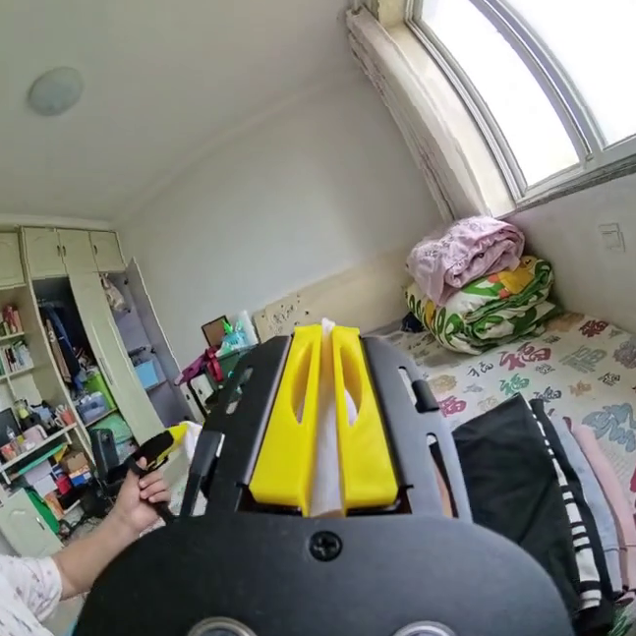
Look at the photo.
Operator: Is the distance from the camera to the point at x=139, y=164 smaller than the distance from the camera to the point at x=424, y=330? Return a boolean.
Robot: false
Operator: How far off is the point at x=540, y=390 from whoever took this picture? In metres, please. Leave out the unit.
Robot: 0.95
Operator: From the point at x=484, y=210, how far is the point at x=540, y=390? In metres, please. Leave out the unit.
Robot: 1.63
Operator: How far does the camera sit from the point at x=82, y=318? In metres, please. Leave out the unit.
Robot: 3.10
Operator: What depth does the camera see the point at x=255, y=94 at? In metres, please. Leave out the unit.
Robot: 2.82
